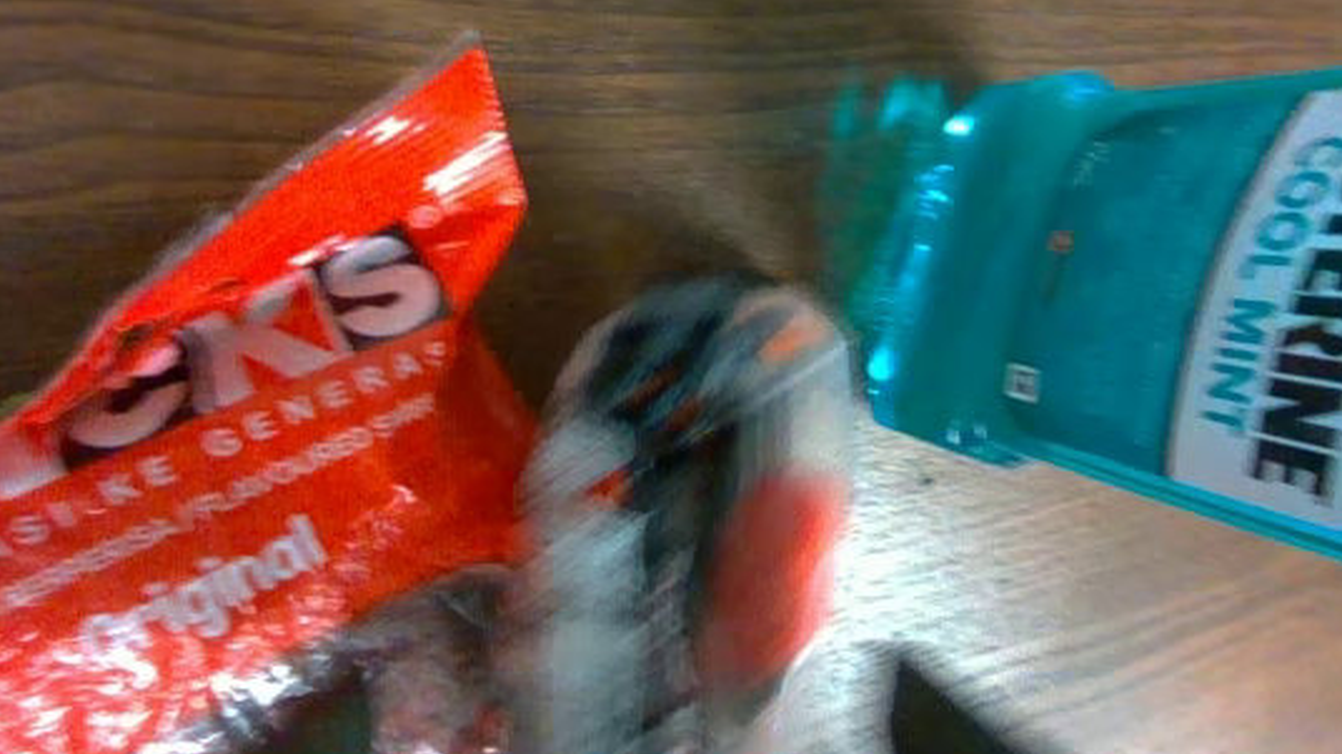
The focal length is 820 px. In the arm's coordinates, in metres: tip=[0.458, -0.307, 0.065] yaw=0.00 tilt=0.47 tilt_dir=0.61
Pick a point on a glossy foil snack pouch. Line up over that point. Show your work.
Glossy foil snack pouch: pixel (118, 554)
Where the gripper would land: (564, 606)
Error right in the image ≈ -0.056 m
Error up in the image ≈ 0.012 m
Image right, in the arm's axes = (cos(yaw), sin(yaw)) = (cos(0.00), sin(0.00)) = (1.000, 0.000)
Image up, in the arm's axes = (-sin(yaw), cos(yaw)) = (0.000, 1.000)
Move = error right × image right + error up × image up = -0.056 × (1.000, 0.000) + 0.012 × (0.000, 1.000) = (-0.056, 0.012) m
Goal = tip + move = (0.458, -0.307) + (-0.056, 0.012) = (0.402, -0.295) m
Distance to move = √((-0.056)² + 0.012²) = 0.057 m
Lined up before the move (within 0.02 m)? 0.057 ≥ 0.02, so no
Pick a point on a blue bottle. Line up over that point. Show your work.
Blue bottle: pixel (1137, 259)
Where the gripper would land: (564, 606)
Error right in the image ≈ 0.090 m
Error up in the image ≈ 0.050 m
Image right, in the arm's axes = (cos(yaw), sin(yaw)) = (cos(0.00), sin(0.00)) = (1.000, 0.000)
Image up, in the arm's axes = (-sin(yaw), cos(yaw)) = (0.000, 1.000)
Move = error right × image right + error up × image up = 0.090 × (1.000, 0.000) + 0.050 × (0.000, 1.000) = (0.090, 0.050) m
Goal = tip + move = (0.458, -0.307) + (0.090, 0.050) = (0.548, -0.257) m
Distance to move = √(0.090² + 0.050²) = 0.103 m
Lined up before the move (within 0.02 m)? 0.103 ≥ 0.02, so no
